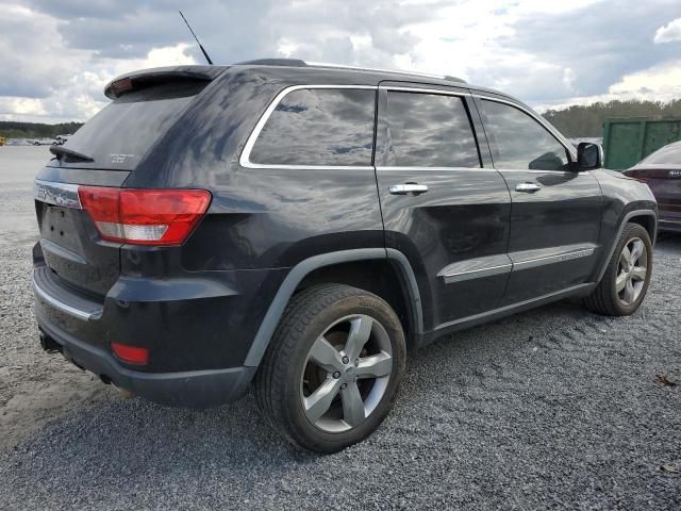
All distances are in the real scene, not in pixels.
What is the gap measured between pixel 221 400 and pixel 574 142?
3.25 m

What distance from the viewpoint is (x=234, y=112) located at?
7.84 ft

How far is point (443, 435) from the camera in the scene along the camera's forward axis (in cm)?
281

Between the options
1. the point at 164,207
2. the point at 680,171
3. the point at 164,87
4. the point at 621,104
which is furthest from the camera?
the point at 621,104

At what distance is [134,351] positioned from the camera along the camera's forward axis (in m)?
2.23

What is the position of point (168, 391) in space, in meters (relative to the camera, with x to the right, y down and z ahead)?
(-0.71, 0.56, 2.28)

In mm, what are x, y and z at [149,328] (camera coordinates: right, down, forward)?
(-754, 288, 2182)

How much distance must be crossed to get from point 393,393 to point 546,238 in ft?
5.32

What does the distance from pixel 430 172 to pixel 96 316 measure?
71.2 inches

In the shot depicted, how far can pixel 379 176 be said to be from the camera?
2.77 m

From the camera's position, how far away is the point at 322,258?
2.49m

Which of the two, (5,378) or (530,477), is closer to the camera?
(530,477)

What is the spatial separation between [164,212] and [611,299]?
3.72m

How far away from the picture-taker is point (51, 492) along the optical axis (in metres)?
2.43

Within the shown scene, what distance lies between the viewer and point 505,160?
3.54m

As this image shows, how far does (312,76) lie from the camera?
2.68 metres

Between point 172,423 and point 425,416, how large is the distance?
4.50 ft

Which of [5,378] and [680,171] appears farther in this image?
[680,171]

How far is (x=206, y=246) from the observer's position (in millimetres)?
2207

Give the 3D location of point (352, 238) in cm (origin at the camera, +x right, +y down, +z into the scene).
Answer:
(6, -8, 258)

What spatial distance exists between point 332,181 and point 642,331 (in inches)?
121

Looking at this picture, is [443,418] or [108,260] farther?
[443,418]

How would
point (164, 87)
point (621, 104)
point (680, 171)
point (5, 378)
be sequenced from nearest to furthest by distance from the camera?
point (164, 87), point (5, 378), point (680, 171), point (621, 104)
